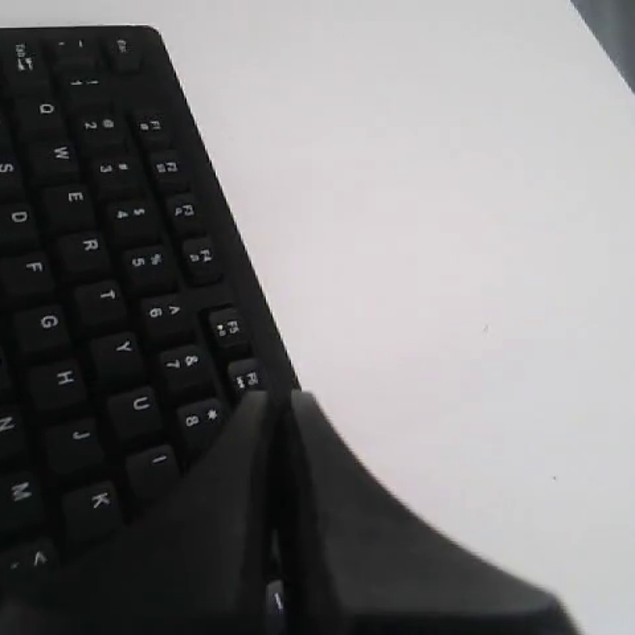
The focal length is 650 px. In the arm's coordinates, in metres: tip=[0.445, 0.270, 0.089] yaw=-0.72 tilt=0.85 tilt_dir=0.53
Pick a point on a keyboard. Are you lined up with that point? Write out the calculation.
Keyboard: pixel (62, 330)
Spot straight below the gripper: (155, 526)
Offset right in the image ≈ -0.038 m
Offset up in the image ≈ 0.053 m
Image right, in the arm's axes = (cos(yaw), sin(yaw)) = (cos(-0.72), sin(-0.72)) = (0.752, -0.659)
Image up, in the arm's axes = (-sin(yaw), cos(yaw)) = (0.659, 0.752)
Move = offset right × image right + offset up × image up = -0.038 × (0.752, -0.659) + 0.053 × (0.659, 0.752) = (0.006, 0.065) m
New position = tip + move = (0.445, 0.270) + (0.006, 0.065) = (0.451, 0.335) m
Distance to move = √(0.006² + 0.065²) = 0.065 m
Lined up (within 0.02 m)? 0.065 ≥ 0.02, so no
